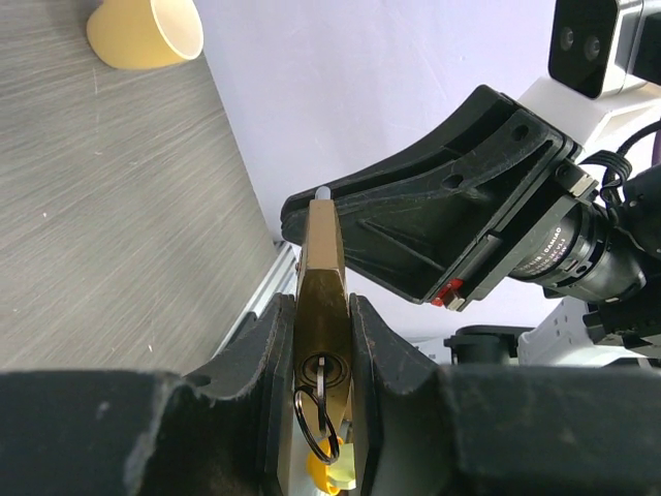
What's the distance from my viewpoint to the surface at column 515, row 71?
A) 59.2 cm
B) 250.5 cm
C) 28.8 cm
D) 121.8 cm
A)
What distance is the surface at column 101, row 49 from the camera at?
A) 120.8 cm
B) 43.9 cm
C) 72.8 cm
B)
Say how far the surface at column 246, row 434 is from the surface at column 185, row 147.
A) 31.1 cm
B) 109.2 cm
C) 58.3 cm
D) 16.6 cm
C)
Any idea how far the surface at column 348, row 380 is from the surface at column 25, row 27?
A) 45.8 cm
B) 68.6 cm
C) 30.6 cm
A)
